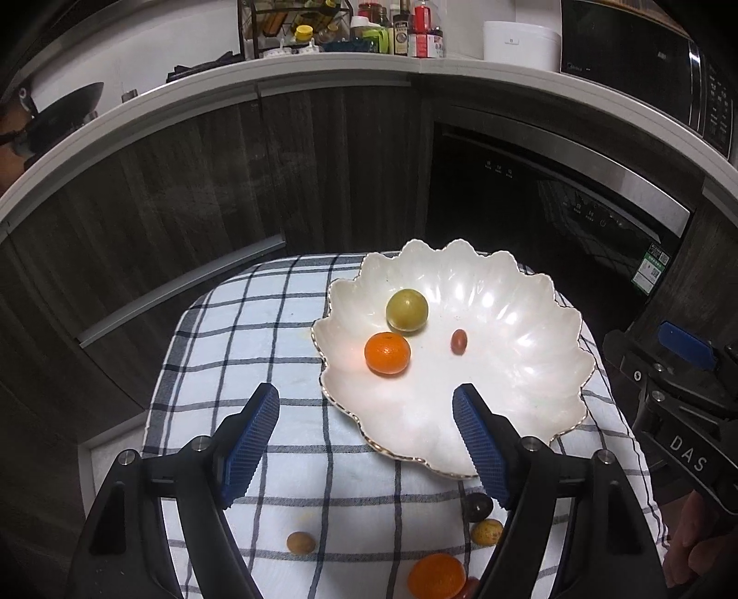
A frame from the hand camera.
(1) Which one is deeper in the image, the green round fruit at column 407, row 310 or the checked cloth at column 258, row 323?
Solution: checked cloth
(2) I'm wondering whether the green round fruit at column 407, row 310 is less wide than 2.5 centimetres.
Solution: nope
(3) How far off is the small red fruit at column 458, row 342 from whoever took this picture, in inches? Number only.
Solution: 11.8
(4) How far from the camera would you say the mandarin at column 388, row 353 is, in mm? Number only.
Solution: 271
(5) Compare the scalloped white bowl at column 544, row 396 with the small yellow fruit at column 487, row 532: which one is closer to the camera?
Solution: small yellow fruit
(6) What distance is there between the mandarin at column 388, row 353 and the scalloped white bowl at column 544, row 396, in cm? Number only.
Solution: 17.3
